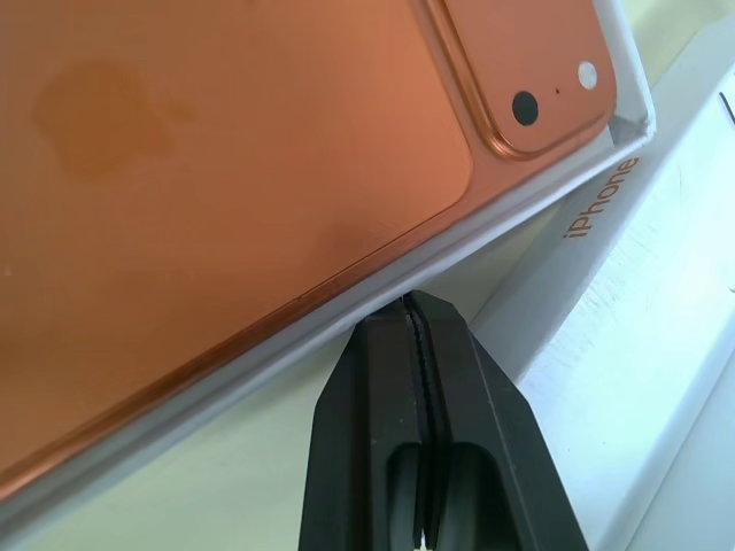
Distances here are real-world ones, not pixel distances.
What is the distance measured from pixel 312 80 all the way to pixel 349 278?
3.3cm

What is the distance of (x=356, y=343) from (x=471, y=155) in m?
0.042

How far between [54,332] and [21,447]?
0.73 inches

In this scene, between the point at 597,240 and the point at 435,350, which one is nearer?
the point at 435,350

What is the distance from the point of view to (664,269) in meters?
0.108

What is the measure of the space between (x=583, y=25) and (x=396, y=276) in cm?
6.4

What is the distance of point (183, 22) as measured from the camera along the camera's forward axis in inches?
2.69

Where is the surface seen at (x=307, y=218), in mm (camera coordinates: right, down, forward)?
(-9, -9, 76)

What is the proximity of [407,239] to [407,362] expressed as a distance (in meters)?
0.023

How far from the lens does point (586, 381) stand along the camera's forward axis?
9.6 centimetres

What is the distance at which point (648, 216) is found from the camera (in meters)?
0.104

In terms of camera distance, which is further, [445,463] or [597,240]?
[597,240]

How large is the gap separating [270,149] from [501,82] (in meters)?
0.046

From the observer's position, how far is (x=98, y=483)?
69 millimetres

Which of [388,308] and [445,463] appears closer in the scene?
[445,463]

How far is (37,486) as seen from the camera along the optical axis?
0.220 ft

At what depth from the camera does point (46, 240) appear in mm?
64

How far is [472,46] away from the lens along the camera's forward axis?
8.3cm

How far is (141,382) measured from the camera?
0.224ft

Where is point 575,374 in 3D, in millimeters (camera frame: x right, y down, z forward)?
(45, 21, 95)

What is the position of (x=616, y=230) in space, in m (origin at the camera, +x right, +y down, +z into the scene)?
(0.057, -0.010, 0.101)
